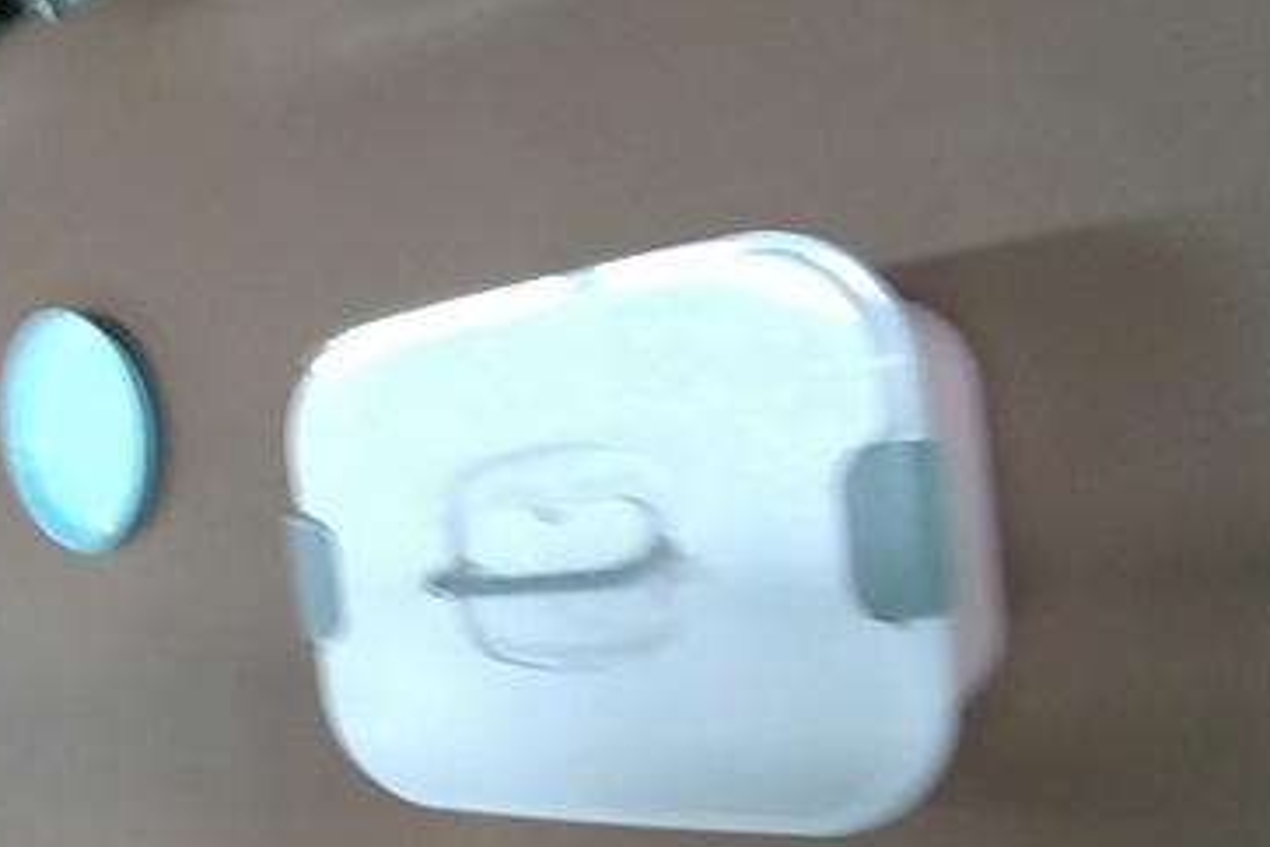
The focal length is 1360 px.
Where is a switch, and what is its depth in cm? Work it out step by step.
Location: (75, 432)
Endpoints: (78, 313), (78, 551)
Apparent size = 551 - 313 = 238 px
Real size ~ 18.6 cm
Depth = focal length * real size / apparent size = 1360 * 18.6 / 238 = 106.3 cm
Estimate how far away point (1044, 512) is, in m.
0.609
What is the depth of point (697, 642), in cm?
56.3
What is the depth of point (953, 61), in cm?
60.2
